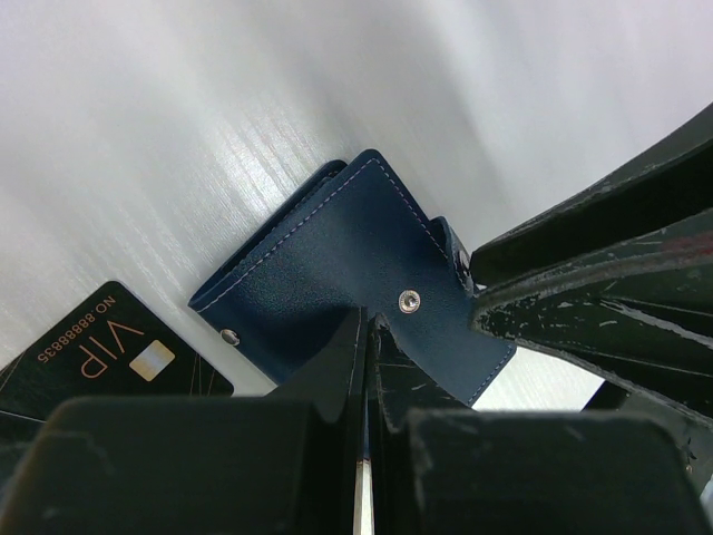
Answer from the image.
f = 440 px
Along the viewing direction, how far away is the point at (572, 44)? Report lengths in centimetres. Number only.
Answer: 21.2
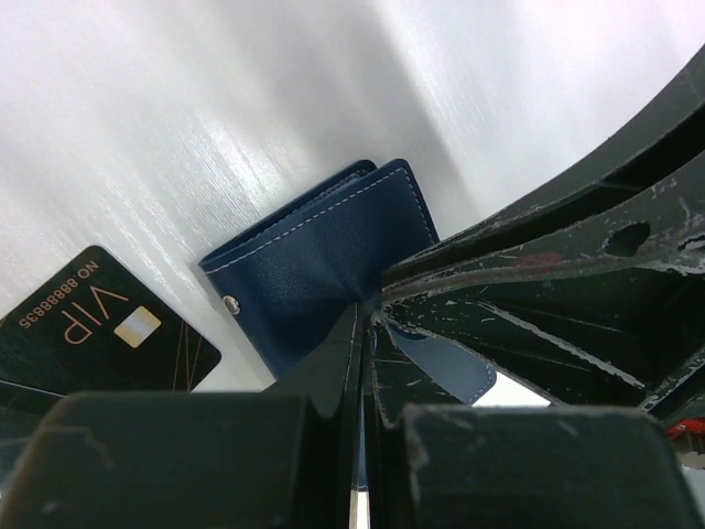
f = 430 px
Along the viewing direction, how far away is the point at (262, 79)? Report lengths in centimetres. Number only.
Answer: 14.1
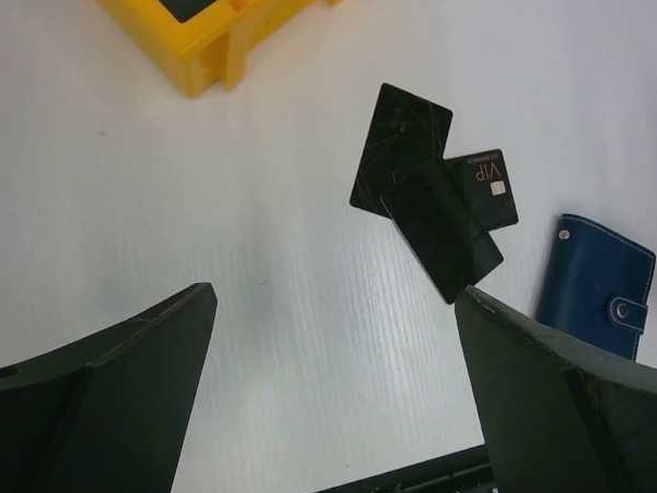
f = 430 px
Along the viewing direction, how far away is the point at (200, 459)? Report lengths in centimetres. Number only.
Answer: 23.3
